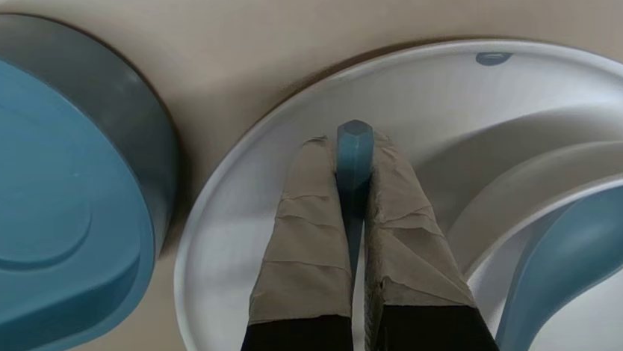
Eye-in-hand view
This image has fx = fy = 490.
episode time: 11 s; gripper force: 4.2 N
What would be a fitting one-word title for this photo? Tableware
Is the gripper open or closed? Closed on a blue object.
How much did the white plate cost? Can't tell from the photo.
Tell me the distance from the camera to the spot at pixel (473, 93). Tell me briefly. 7.1 inches.
Along the viewing direction, how far away is the spot at pixel (423, 12)? Tell me briefly. Depth: 6.9 inches.
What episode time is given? The episode time given is 11 s.
In terms of distance from the camera, does the spot at pixel (146, 325) exceed the plate located at (239, 200)? Yes.
